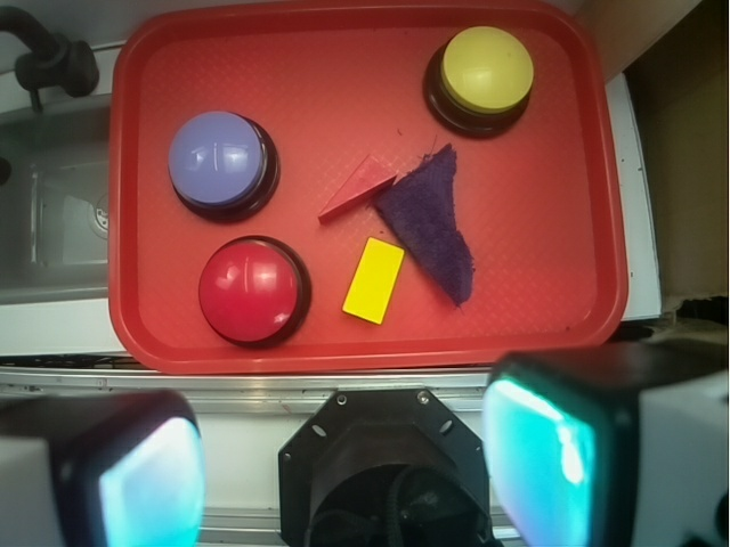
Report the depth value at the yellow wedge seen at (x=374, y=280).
11.2in.
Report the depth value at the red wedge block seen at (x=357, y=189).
10.9in.
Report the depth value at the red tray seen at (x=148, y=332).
11.4in.
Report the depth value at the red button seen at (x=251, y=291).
10.4in.
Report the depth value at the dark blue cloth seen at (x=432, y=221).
11.2in.
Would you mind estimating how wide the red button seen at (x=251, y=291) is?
2.9in.
